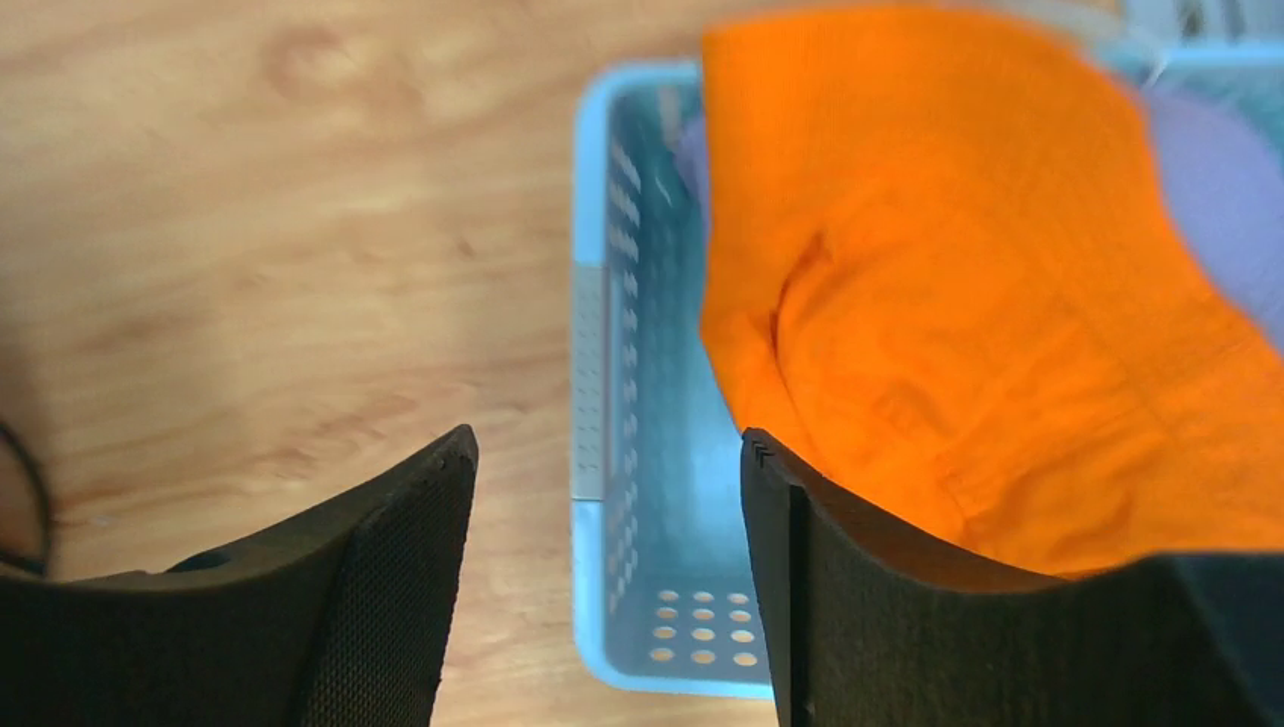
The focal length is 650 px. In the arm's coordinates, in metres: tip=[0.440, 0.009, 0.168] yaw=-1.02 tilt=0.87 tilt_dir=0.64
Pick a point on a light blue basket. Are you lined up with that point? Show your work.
Light blue basket: pixel (666, 605)
Where the gripper would land if lowered vertically: (659, 401)
Offset right in the picture: about 0.004 m
Offset up in the picture: about -0.083 m
Picture right, in the arm's axes = (cos(yaw), sin(yaw)) = (cos(-1.02), sin(-1.02)) = (0.523, -0.852)
Picture up, in the arm's axes = (-sin(yaw), cos(yaw)) = (0.852, 0.523)
Move = offset right * picture right + offset up * picture up = 0.004 * (0.523, -0.852) + (-0.083) * (0.852, 0.523) = (-0.069, -0.047) m
New position = tip + move = (0.440, 0.009) + (-0.069, -0.047) = (0.371, -0.038) m
Distance to move = sqrt((-0.069)^2 + (-0.047)^2) = 0.083 m
Lined up (within 0.02 m)? 0.083 >= 0.02, so no
